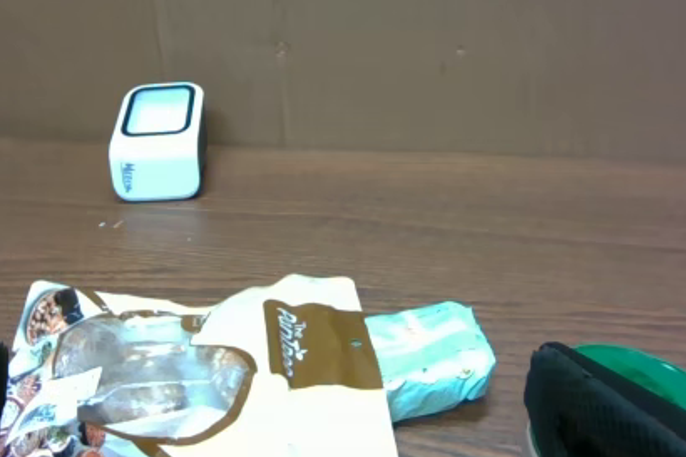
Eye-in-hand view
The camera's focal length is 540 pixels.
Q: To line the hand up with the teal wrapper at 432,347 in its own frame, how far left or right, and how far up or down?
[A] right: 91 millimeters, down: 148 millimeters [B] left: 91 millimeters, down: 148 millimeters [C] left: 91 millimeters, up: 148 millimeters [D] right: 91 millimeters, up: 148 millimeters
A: [A]
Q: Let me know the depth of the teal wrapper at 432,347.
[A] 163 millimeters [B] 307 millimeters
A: [B]
